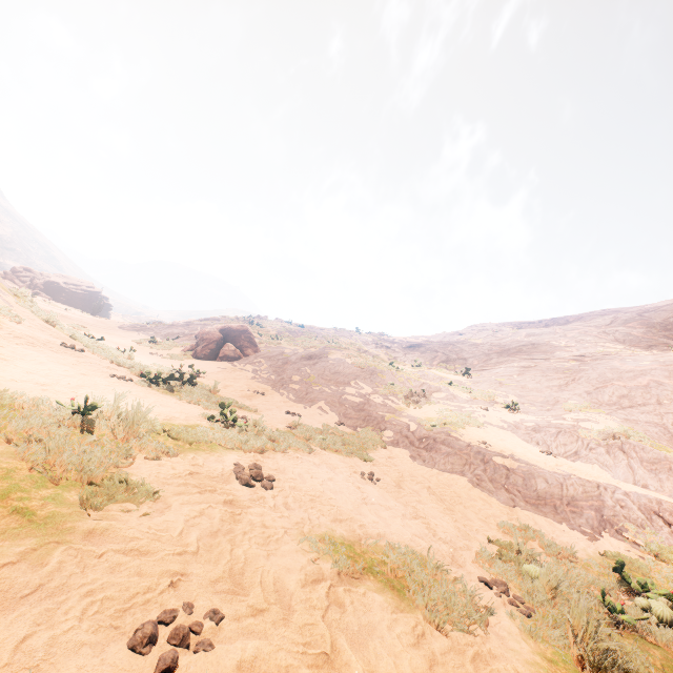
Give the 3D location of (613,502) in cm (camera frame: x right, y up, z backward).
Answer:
(648, -388, -788)

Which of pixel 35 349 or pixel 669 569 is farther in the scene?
pixel 35 349

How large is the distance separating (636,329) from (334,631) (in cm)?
3507

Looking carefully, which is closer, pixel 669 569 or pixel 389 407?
pixel 669 569

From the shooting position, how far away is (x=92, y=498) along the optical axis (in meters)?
2.67

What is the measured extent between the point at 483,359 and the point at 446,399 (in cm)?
1231

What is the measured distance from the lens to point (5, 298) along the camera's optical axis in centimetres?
980

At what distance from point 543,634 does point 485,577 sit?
786 millimetres

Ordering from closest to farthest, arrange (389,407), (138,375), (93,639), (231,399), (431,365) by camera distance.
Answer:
(93,639), (138,375), (231,399), (389,407), (431,365)

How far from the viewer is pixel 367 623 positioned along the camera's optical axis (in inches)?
96.7

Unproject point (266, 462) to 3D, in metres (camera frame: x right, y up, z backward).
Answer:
(-1.17, -2.10, -5.64)

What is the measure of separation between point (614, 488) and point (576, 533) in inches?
81.3

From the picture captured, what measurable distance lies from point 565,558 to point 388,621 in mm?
5254

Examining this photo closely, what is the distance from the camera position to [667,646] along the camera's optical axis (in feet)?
12.7

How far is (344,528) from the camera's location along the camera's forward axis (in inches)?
159

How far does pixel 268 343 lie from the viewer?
75.9 feet

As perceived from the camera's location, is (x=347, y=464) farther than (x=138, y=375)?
No

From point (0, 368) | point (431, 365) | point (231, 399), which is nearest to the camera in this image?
point (0, 368)

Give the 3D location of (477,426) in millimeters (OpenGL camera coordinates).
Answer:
(5116, -3252, -12172)

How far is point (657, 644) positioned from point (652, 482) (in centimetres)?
773

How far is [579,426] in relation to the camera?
1187 centimetres

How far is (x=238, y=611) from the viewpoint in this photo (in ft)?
6.84

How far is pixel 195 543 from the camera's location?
8.57 ft
